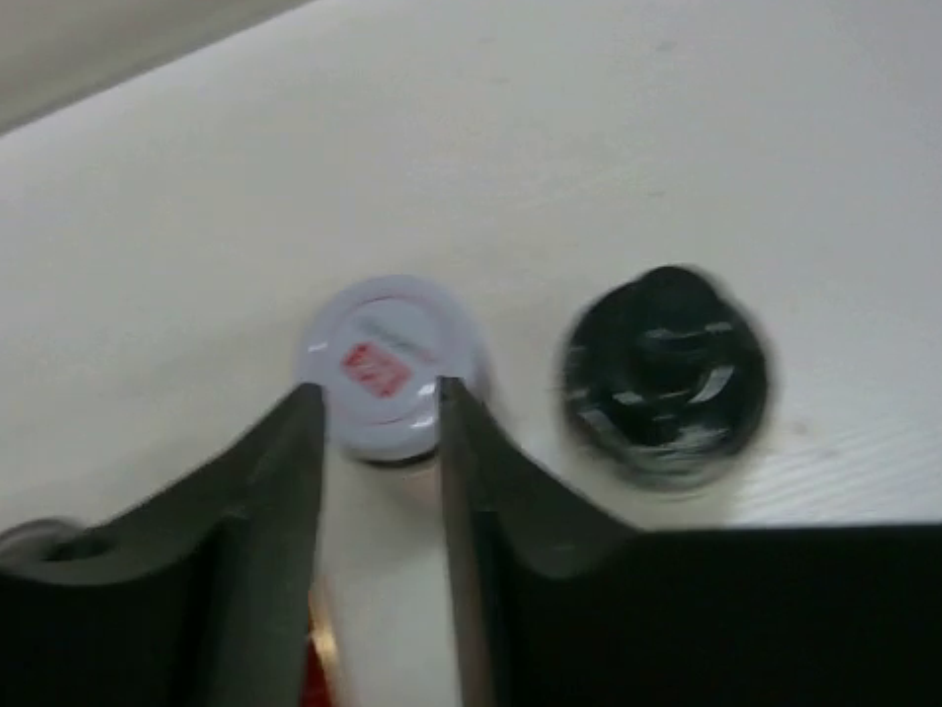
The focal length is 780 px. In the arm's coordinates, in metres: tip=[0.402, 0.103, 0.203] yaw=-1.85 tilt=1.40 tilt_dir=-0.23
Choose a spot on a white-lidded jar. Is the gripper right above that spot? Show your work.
White-lidded jar: at (378, 348)
Spot straight below the gripper: (521, 572)
Gap right in the picture ≈ -0.028 m
Gap up in the picture ≈ 0.054 m
Picture right, in the arm's axes = (cos(yaw), sin(yaw)) = (cos(-1.85), sin(-1.85)) = (-0.276, -0.961)
Picture up, in the arm's axes = (-sin(yaw), cos(yaw)) = (0.961, -0.276)
Move = gap right * picture right + gap up * picture up = -0.028 * (-0.276, -0.961) + 0.054 * (0.961, -0.276) = (0.060, 0.012) m
New position = tip + move = (0.402, 0.103) + (0.060, 0.012) = (0.462, 0.115) m
Distance to move = sqrt(0.060^2 + 0.012^2) = 0.061 m
Lined up (within 0.02 m)? 0.061 >= 0.02, so no
